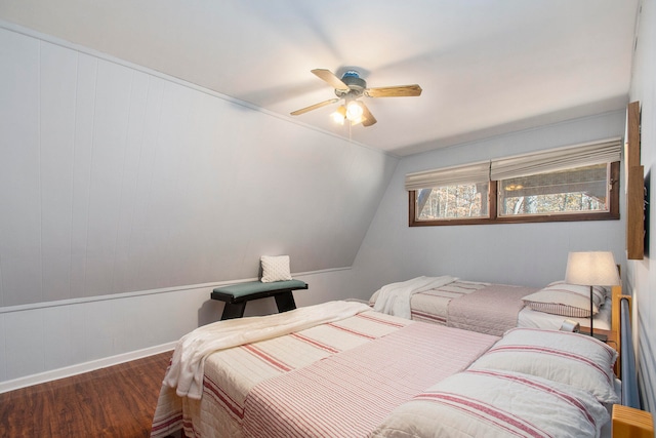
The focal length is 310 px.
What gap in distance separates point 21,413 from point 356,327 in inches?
94.2

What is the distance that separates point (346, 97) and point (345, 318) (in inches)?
64.0

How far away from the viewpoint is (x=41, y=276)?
8.21 feet

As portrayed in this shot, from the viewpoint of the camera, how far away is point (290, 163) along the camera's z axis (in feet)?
11.1

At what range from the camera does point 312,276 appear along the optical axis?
15.5 ft

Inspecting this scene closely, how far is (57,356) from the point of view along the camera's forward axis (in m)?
2.66

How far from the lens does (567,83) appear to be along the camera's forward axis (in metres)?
2.44

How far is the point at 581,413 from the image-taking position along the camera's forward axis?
0.84m

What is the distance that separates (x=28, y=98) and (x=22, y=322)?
6.06ft

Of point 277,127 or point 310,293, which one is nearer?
point 277,127

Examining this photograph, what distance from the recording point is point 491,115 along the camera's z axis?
10.00 ft

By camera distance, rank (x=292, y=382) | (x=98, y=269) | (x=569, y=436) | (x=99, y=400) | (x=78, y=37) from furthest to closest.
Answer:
(x=98, y=269)
(x=99, y=400)
(x=78, y=37)
(x=292, y=382)
(x=569, y=436)

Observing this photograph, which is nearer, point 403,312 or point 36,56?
point 36,56

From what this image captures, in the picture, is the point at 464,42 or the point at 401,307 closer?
the point at 464,42

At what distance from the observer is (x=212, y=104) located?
2508mm

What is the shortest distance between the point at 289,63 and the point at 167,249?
214cm

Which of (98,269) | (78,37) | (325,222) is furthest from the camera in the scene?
(325,222)

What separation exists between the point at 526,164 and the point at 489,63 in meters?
1.74

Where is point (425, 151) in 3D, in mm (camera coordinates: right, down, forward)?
(1376, -951, 4332)

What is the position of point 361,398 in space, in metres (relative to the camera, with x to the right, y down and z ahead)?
(0.13, 0.69, 1.19)

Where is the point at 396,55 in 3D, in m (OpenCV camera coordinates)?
(0.45, -1.07, 2.02)

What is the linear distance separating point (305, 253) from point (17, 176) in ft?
10.1

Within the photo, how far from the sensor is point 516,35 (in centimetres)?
183
